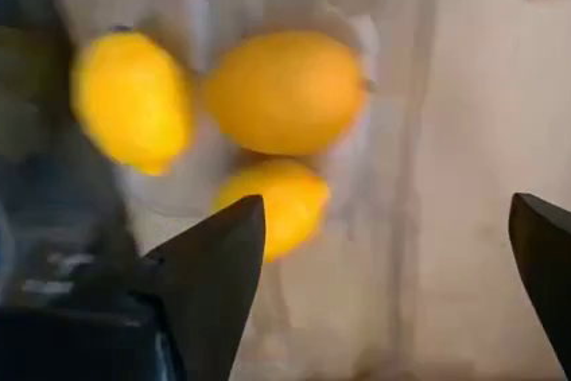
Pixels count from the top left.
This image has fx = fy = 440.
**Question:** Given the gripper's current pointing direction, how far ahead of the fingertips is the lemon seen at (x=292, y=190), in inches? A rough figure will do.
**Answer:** Along the tool axis, the lemon seen at (x=292, y=190) sits beyond the tool tip by 4 inches.

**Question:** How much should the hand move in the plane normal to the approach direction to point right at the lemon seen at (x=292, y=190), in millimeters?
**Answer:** To center the lemon seen at (x=292, y=190) on the tool axis, the gripper moves 38 millimeters left and 43 millimeters down.

